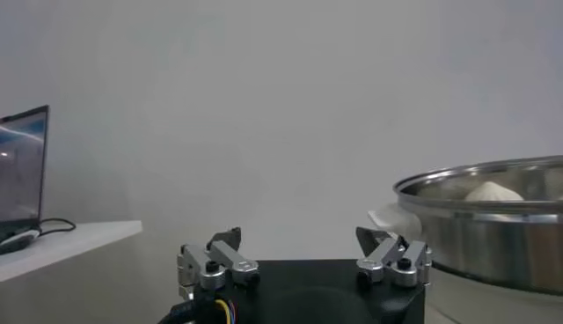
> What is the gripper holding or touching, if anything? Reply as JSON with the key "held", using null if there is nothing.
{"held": null}
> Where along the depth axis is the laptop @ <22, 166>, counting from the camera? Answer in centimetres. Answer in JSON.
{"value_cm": 57.3}
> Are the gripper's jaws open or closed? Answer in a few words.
Open, jaws apart
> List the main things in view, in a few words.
Screen, cable, white surface, metal pot, gripper, wall
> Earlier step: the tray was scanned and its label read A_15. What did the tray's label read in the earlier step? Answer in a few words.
A_15
